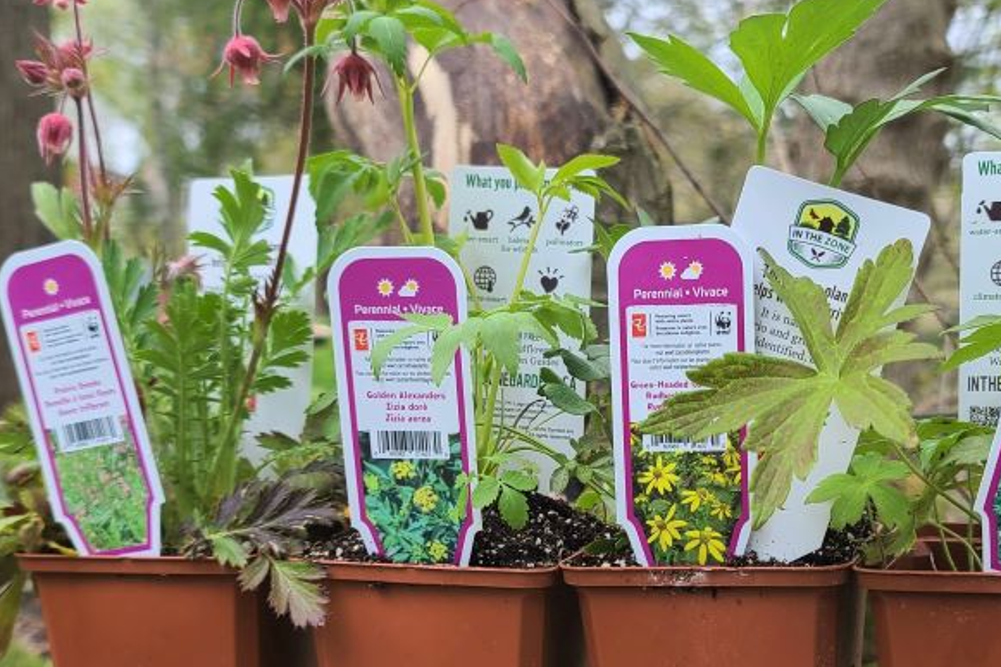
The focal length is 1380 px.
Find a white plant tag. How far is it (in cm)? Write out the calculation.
Position in the image: (833, 264)
Endpoints: (795, 557), (817, 185)
Size in pixels = √((817 - 795)² + (557 - 185)²) = 373 px
Physical size ≈ 11.0 cm
Depth = focal length × physical size / size in pixels = 1380 × 11.0 / 373 = 40.7 cm
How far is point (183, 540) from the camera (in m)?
0.459
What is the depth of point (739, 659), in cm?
39.7
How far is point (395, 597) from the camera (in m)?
0.425
